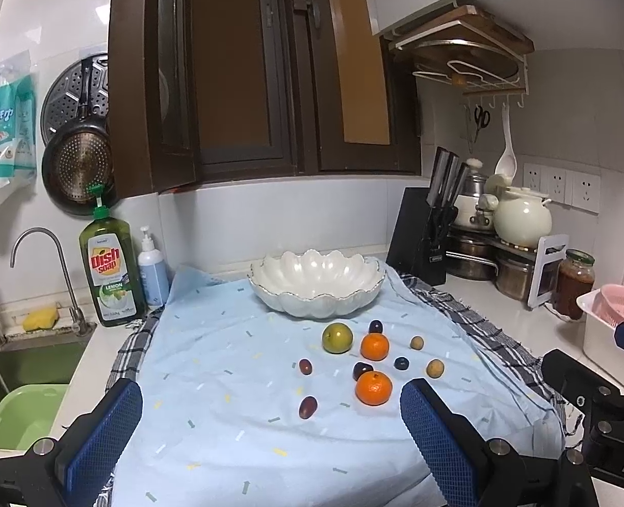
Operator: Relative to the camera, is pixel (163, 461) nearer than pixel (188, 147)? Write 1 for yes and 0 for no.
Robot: 1
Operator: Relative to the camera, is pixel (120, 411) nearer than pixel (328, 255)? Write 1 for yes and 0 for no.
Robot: 1
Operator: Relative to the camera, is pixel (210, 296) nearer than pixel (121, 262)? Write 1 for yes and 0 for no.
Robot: 0
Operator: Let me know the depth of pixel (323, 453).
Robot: About 11.2 inches.
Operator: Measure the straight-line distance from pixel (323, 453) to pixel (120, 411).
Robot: About 10.8 inches.
